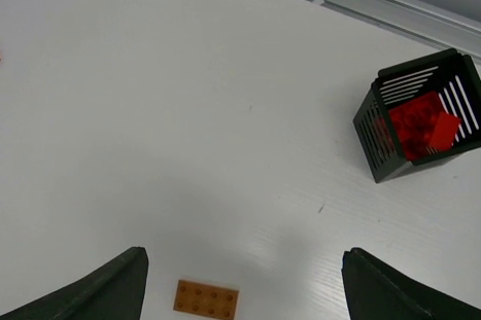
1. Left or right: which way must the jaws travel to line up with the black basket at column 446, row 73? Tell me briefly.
right
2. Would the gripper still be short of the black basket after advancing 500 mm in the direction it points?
no
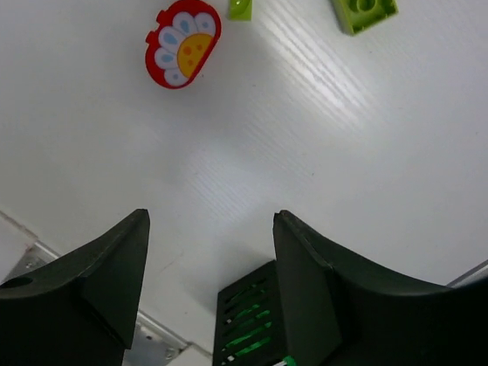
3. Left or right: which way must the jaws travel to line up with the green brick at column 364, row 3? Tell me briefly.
right
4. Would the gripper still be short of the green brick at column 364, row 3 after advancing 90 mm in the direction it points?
yes
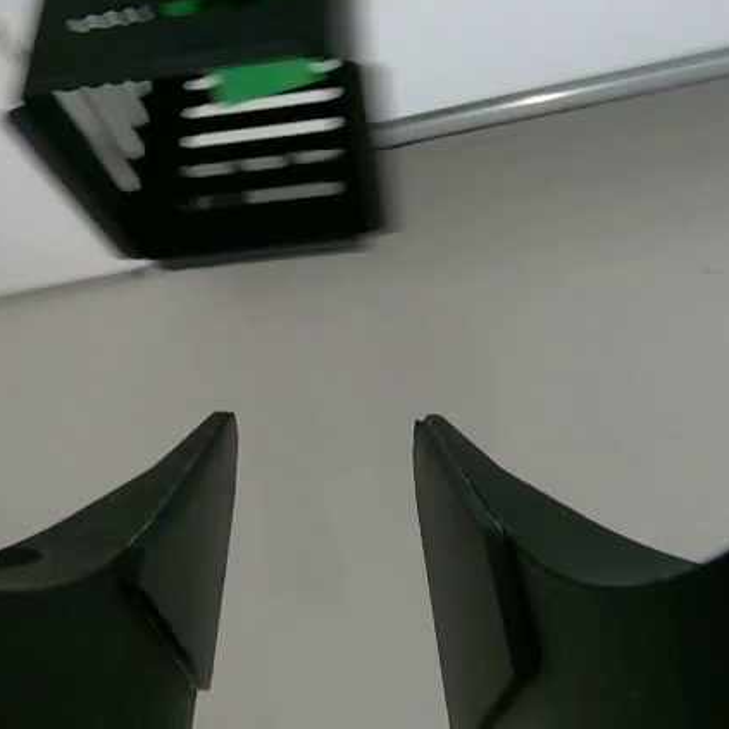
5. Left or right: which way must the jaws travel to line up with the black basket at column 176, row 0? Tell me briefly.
left
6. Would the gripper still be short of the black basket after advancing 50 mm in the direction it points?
yes
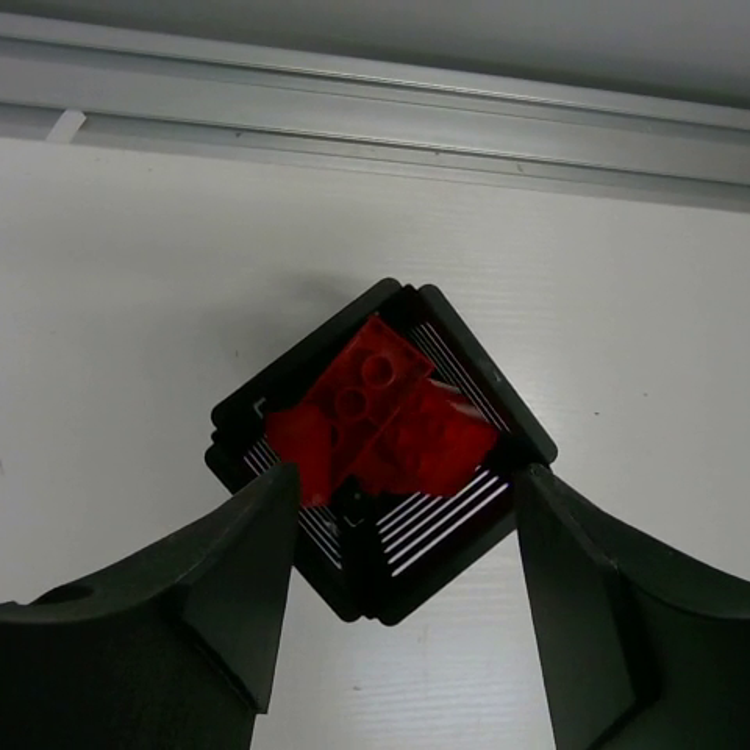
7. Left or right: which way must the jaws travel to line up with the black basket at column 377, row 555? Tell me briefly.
left
